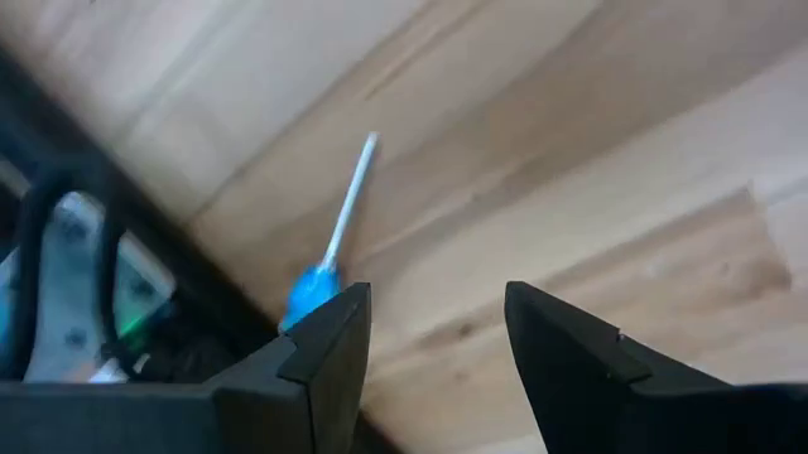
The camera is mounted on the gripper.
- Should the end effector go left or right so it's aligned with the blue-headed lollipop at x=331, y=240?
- Left!
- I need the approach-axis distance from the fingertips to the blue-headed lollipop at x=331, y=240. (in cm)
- Estimated 5.2 cm.
